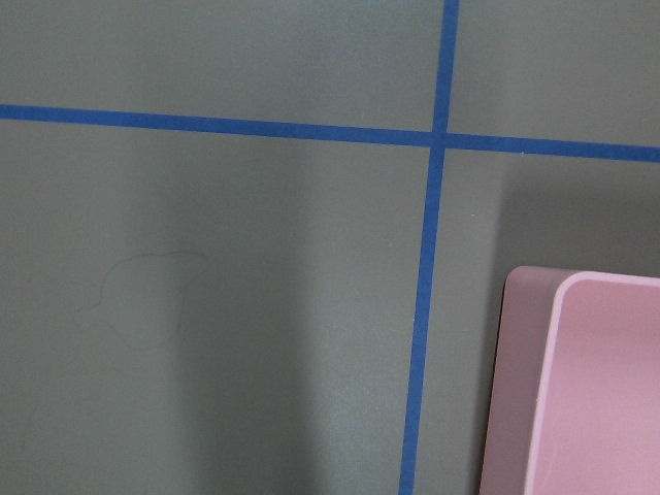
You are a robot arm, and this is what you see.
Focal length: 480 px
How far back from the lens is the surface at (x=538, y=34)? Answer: around 31.5 centimetres
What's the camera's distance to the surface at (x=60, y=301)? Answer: around 34.4 centimetres
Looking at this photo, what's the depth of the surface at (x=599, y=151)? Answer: around 31.9 centimetres
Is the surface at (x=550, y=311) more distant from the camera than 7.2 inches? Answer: yep
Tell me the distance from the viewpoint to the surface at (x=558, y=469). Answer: around 33.6 centimetres
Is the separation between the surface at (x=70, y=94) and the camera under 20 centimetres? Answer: nope
